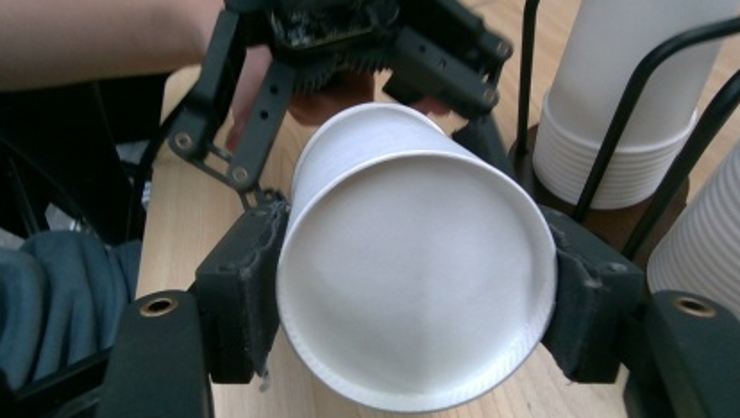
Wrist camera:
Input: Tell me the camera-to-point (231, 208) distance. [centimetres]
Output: 31.2 centimetres
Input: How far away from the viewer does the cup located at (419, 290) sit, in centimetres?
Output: 7.8 centimetres
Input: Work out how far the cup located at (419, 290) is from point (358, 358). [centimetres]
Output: 1.9 centimetres
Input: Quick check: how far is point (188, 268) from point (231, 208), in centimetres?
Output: 5.8 centimetres
